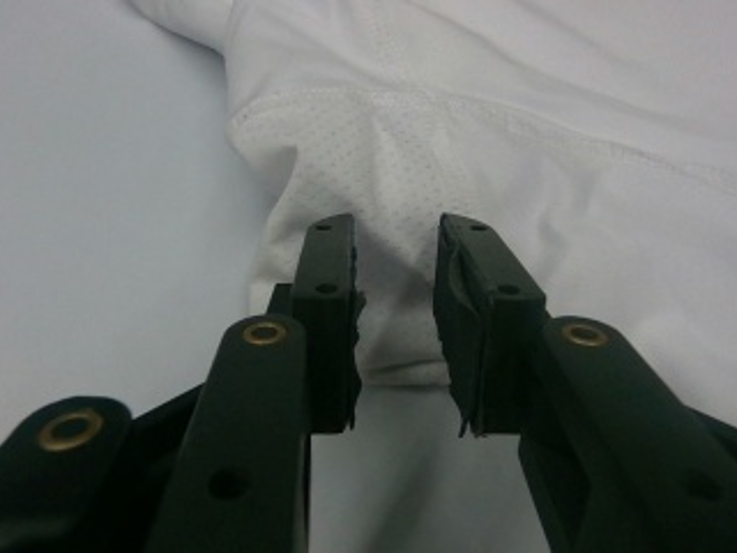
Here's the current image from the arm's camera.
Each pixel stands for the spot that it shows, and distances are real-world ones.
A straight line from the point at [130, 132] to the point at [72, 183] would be 2.2cm long.
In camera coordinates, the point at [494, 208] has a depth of 11.1cm.
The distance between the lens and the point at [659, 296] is 10.8cm.
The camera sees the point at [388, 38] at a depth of 13.4cm.
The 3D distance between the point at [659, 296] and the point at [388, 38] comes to 9.3cm.
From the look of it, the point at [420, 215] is 10.5cm from the camera.
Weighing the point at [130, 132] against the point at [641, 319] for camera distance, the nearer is the point at [641, 319].
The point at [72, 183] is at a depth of 14.2cm.
